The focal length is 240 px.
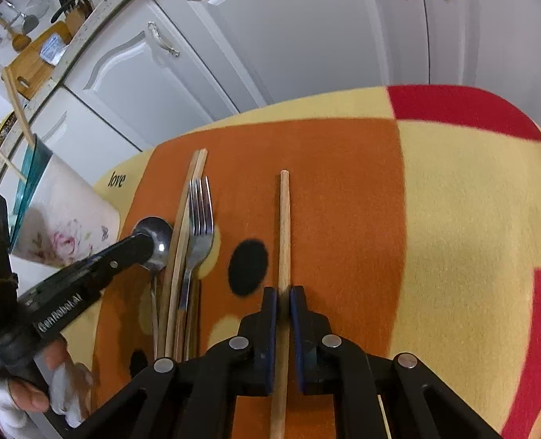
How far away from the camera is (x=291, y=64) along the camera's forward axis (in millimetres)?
410

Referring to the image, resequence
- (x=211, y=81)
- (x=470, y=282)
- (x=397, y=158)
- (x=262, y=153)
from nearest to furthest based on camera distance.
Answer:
(x=470, y=282) < (x=397, y=158) < (x=262, y=153) < (x=211, y=81)

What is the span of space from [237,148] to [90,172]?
0.69m

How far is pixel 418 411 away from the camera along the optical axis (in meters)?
0.04

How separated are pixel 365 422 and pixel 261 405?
0.291 feet

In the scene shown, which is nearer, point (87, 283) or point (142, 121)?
point (87, 283)

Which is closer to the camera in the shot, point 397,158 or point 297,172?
point 397,158

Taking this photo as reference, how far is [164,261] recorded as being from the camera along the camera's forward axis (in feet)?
0.57

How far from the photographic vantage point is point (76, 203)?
179mm

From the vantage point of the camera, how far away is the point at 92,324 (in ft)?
0.64

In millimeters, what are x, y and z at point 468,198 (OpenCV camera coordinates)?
(111, -14, 103)

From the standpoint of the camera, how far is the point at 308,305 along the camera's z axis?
0.12 m

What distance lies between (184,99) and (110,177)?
0.34 meters

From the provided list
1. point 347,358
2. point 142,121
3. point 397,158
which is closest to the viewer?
point 347,358

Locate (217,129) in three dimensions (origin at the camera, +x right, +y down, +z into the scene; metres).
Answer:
(-0.053, -0.089, 0.224)

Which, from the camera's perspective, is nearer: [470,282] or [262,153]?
[470,282]

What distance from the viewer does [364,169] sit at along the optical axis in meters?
0.14

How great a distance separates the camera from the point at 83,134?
22.12 inches

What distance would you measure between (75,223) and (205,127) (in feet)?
0.55

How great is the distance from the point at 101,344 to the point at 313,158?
26.2 centimetres

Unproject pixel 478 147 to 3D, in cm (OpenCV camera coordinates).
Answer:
(13.5, -5.0, 10.9)

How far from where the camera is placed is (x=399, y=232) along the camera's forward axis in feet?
0.38

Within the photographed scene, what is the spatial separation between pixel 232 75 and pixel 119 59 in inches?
11.70
